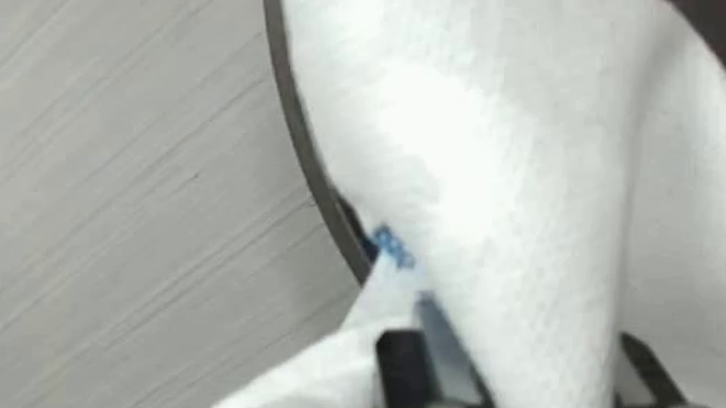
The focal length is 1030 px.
The scene depth at the white towel seen at column 488, row 89 is 13.9 cm.
The spot at column 634, row 244 sits 15.8 cm from the camera.
The spot at column 201, row 160 appears at a camera distance of 34.8 cm.
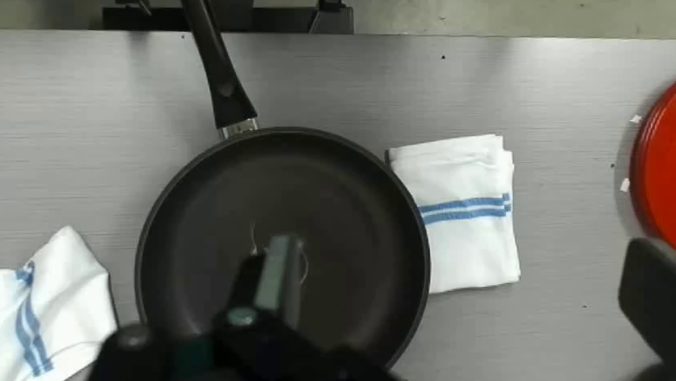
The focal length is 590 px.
The scene depth at the spot at column 544, row 205 is 72.2 cm.
The neatly folded white towel seen at column 463, row 239 sits 69.1 cm from the camera.
The black pan seen at column 293, row 200 appears at a camera distance of 66.8 cm.
